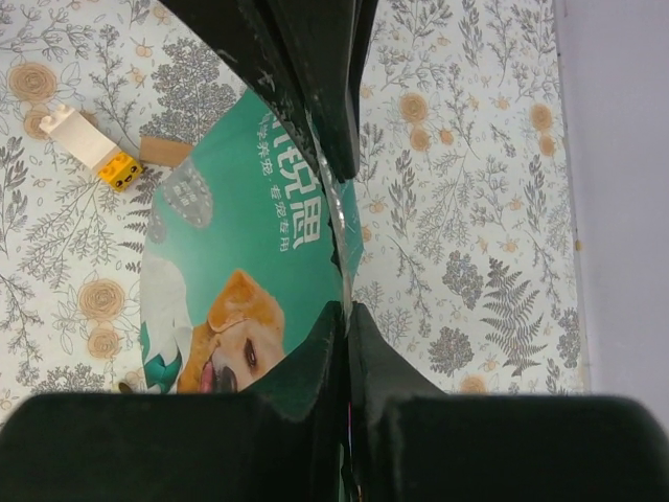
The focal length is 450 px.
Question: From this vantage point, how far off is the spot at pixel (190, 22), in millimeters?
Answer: 100 millimeters

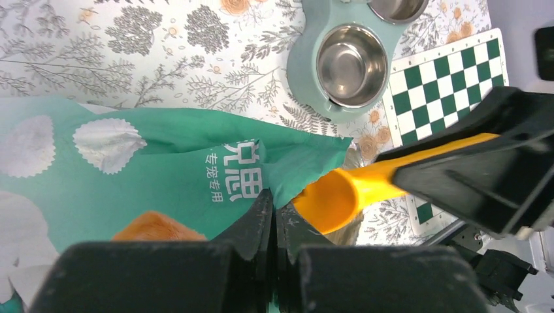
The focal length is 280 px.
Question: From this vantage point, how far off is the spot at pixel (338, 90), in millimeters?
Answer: 444 millimeters

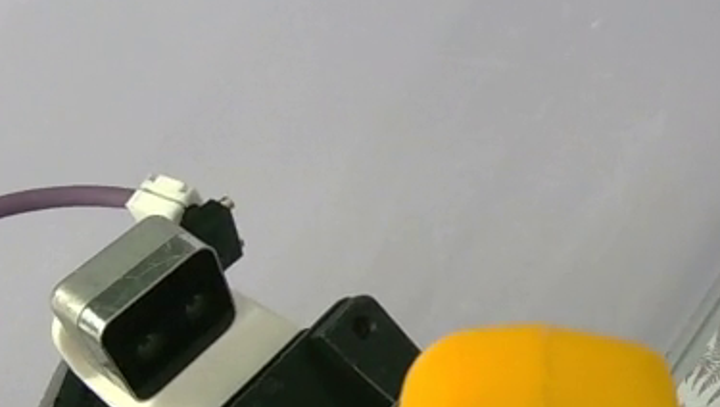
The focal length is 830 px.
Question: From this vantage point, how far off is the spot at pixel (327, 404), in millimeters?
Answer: 259 millimeters

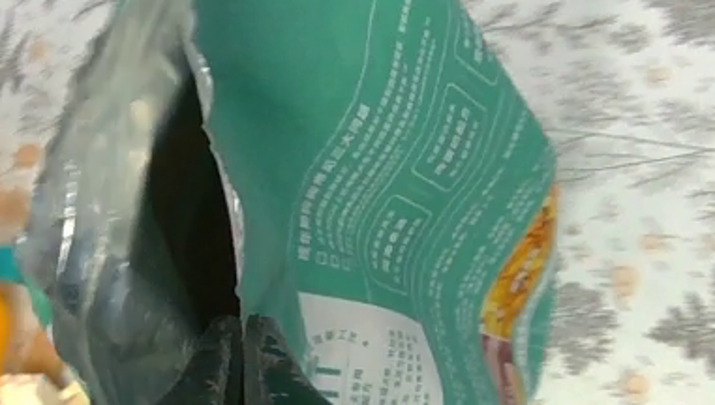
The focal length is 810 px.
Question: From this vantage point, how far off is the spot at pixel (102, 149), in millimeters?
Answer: 142 millimeters

